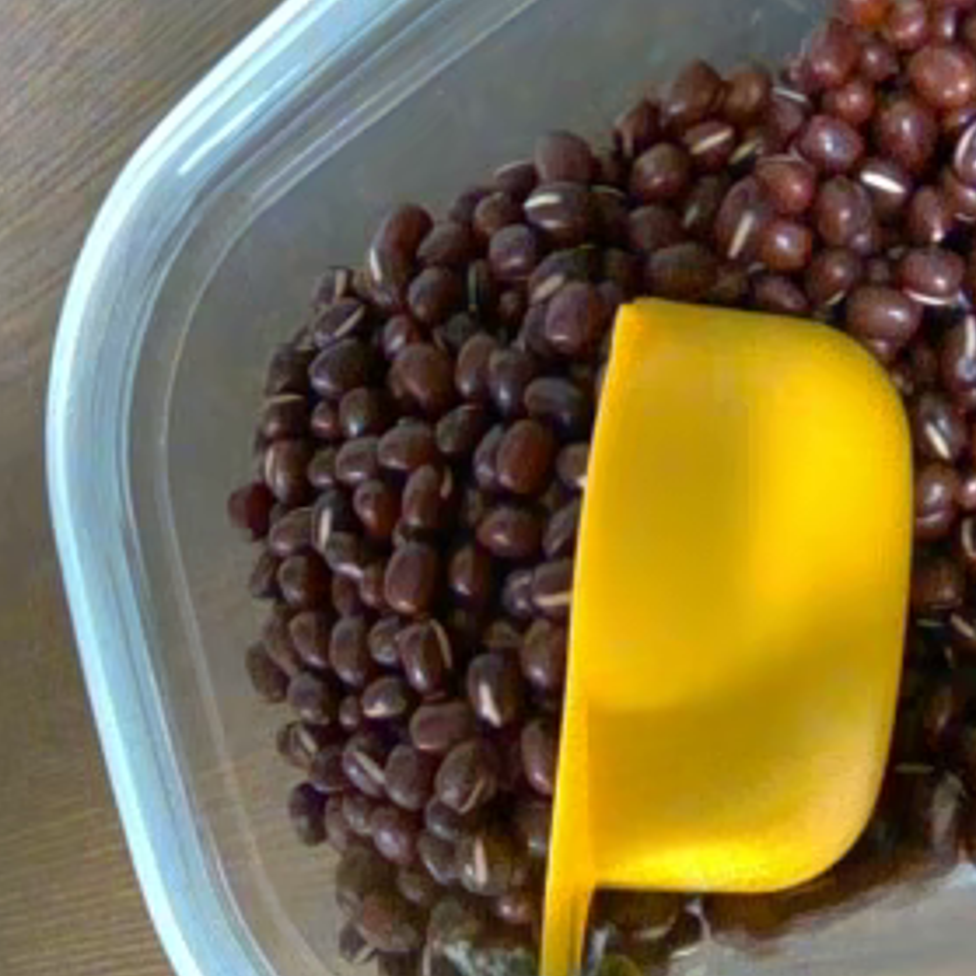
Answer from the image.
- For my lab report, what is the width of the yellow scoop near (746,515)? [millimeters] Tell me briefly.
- To grasp the yellow scoop near (746,515), the gripper must open about 31 millimeters.
